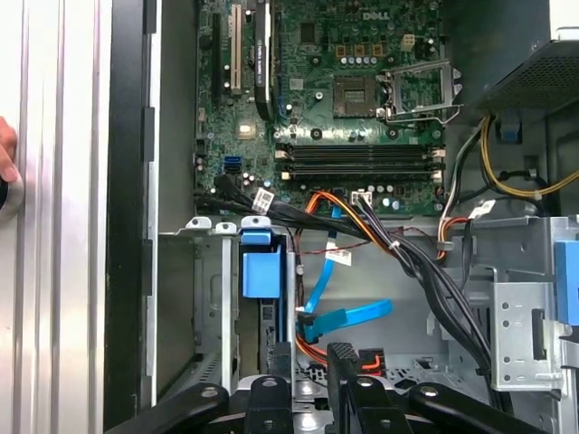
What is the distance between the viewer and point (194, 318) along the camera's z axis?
36.1 centimetres

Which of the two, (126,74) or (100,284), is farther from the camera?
(100,284)

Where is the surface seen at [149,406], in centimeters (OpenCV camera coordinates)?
(-7.7, 10.4, 19.9)

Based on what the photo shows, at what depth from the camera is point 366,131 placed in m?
0.354

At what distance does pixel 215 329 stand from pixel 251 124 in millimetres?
209

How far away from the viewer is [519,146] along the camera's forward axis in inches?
14.12

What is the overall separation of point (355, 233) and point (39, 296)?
0.334m

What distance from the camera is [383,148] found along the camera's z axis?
34.5 centimetres

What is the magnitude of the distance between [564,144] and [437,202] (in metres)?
0.129

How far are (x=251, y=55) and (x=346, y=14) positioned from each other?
10.6 cm

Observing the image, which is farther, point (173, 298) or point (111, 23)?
point (173, 298)

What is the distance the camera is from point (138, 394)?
7.67 inches

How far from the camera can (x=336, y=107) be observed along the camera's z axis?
355 mm

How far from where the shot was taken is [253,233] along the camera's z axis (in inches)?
8.26

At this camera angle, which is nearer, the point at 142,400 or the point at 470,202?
the point at 142,400

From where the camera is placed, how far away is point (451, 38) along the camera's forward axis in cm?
34.5

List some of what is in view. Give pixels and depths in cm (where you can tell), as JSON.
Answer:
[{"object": "blue data cable", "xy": [348, 316]}, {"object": "motherboard", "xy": [362, 108], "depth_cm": 35.4}]

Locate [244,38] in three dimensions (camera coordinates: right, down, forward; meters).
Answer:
(-0.043, -0.184, 0.358)
